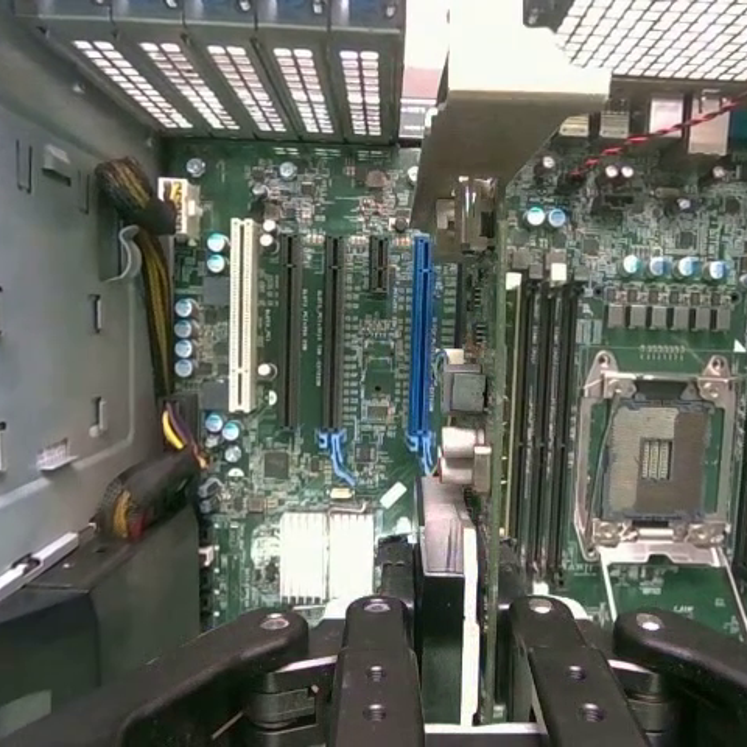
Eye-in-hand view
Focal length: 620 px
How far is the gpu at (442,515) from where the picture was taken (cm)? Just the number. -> 13.5
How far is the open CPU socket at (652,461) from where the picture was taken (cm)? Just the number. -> 29.6
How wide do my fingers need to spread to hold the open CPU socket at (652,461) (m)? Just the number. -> 0.078
